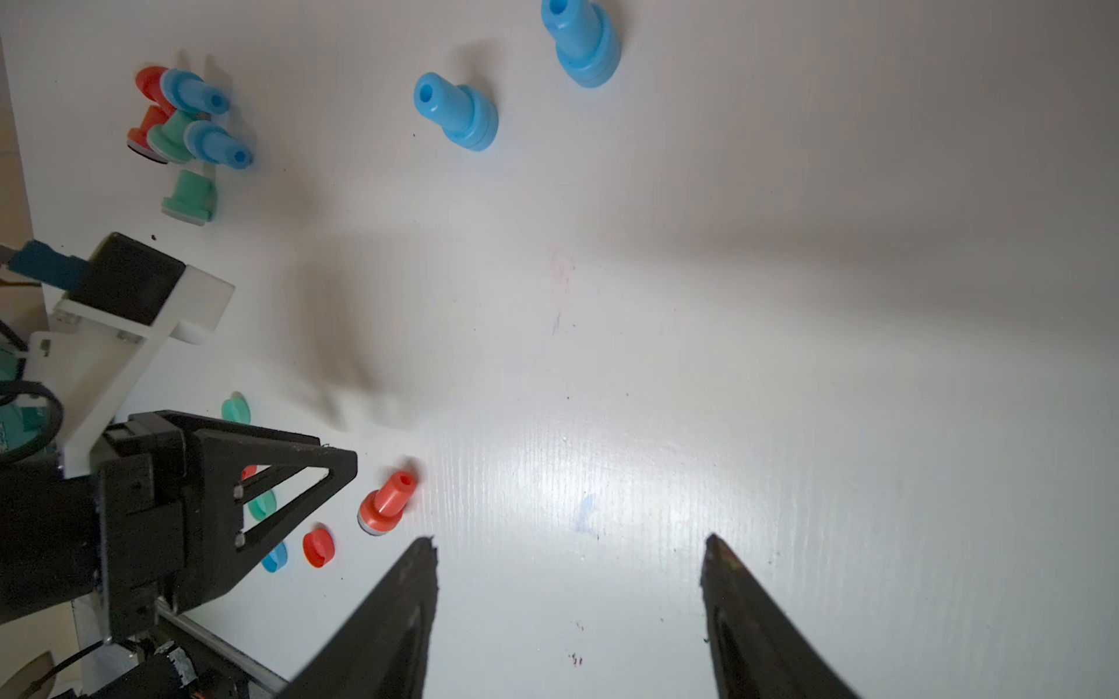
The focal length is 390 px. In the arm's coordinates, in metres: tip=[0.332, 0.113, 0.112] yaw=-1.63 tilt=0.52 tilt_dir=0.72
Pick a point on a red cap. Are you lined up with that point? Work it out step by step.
Red cap: pixel (382, 505)
Where the gripper would land: (650, 432)
Offset right in the picture ≈ -0.165 m
Offset up in the picture ≈ -0.063 m
Picture right, in the arm's axes = (cos(yaw), sin(yaw)) = (cos(-1.63), sin(-1.63)) = (-0.059, -0.998)
Picture up, in the arm's axes = (-sin(yaw), cos(yaw)) = (0.998, -0.059)
Move = offset right * picture right + offset up * picture up = -0.165 * (-0.059, -0.998) + (-0.063) * (0.998, -0.059) = (-0.053, 0.168) m
New position = tip + move = (0.332, 0.113) + (-0.053, 0.168) = (0.279, 0.281) m
Length of the move = sqrt((-0.053)^2 + 0.168^2) = 0.176 m
Lined up (within 0.02 m)? 0.176 >= 0.02, so no
